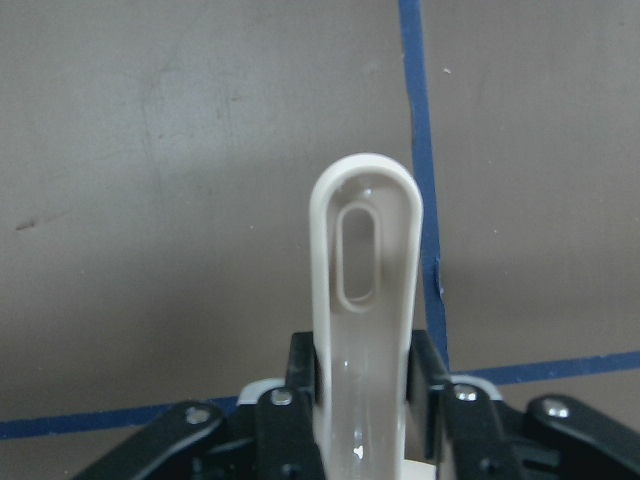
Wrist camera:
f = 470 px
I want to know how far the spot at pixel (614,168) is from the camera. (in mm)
Roughly 229 mm from the viewpoint.
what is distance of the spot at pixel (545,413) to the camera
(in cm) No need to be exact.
It's about 10 cm away.
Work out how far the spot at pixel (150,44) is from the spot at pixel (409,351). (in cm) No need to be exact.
Approximately 18 cm.
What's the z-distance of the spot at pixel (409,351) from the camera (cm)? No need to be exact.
Close to 14 cm.
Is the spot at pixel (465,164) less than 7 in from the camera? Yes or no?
No.
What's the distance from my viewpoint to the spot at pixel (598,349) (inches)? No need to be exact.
The spot at pixel (598,349) sits about 9 in away.
